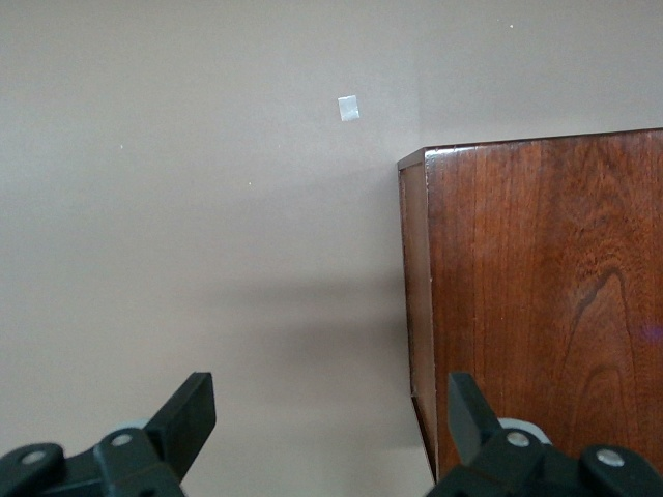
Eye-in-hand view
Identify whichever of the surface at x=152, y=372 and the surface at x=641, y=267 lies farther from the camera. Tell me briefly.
Farther: the surface at x=152, y=372
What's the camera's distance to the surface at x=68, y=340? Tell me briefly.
The camera is 594 mm from the surface at x=68, y=340.
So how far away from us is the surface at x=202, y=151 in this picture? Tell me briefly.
Depth: 543 mm.
